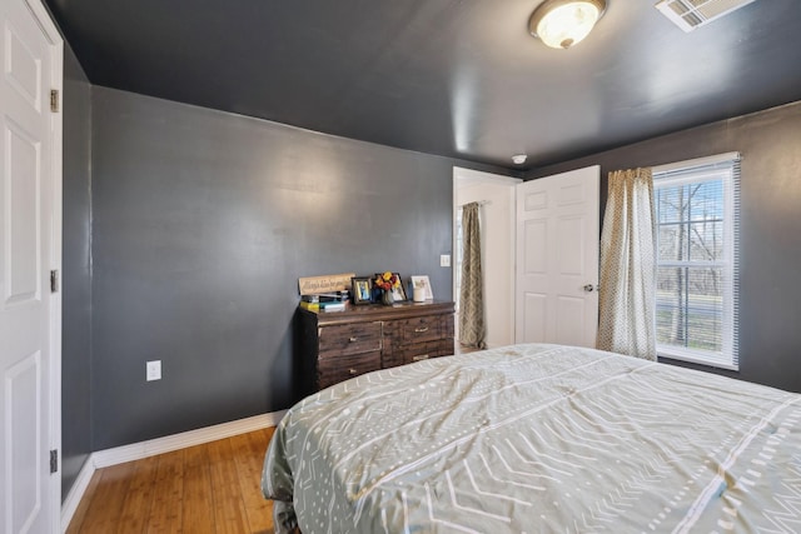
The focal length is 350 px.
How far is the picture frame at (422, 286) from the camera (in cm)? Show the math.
Endpoints: (422, 275), (422, 301)
Real size ≈ 24.4 cm
Apparent size = 301 - 275 = 26 px
Depth = focal length × real size / apparent size = 350 × 24.4 / 26 = 328.5 cm
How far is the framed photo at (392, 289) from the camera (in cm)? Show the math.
Endpoints: (383, 272), (394, 303)
Real size ≈ 28.7 cm
Apparent size = √((394 - 383)² + (303 - 272)²) = 33 px
Depth = focal length × real size / apparent size = 350 × 28.7 / 33 = 304.4 cm
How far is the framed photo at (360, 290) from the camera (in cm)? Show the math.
Endpoints: (362, 276), (362, 303)
Real size ≈ 22.3 cm
Apparent size = 303 - 276 = 27 px
Depth = focal length × real size / apparent size = 350 × 22.3 / 27 = 289.1 cm
